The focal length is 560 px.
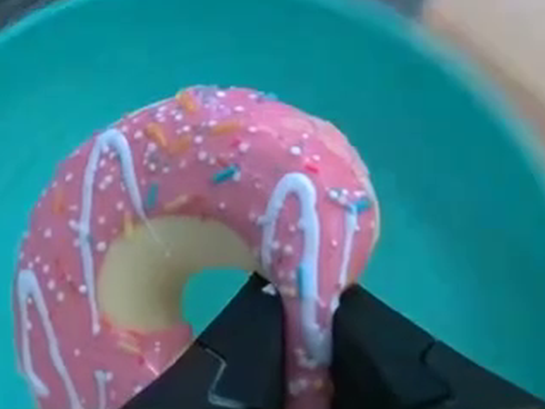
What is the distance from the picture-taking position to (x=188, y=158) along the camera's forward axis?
0.326 feet

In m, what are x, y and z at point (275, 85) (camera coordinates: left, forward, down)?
(-0.001, 0.159, -0.034)

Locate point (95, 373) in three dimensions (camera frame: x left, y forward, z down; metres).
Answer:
(0.033, 0.103, 0.032)

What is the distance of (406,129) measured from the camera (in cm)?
15.7

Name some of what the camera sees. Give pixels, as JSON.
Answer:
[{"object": "pink donut", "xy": [198, 243]}]

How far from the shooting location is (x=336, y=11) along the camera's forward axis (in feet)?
0.481

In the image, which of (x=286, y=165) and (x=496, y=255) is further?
(x=496, y=255)

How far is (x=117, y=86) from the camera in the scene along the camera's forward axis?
16.1 cm

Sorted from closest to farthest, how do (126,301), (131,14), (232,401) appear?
1. (232,401)
2. (126,301)
3. (131,14)

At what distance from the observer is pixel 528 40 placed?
6.56 inches

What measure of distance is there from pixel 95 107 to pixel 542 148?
5.16 inches

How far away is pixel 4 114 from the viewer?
157 mm

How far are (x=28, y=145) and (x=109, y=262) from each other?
0.077 m

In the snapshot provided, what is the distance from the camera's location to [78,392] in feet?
0.339

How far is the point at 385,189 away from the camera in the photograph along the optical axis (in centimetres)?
16.1

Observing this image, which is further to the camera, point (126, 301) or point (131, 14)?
point (131, 14)

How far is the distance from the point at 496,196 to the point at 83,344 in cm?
11.2

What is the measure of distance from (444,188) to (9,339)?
136 millimetres
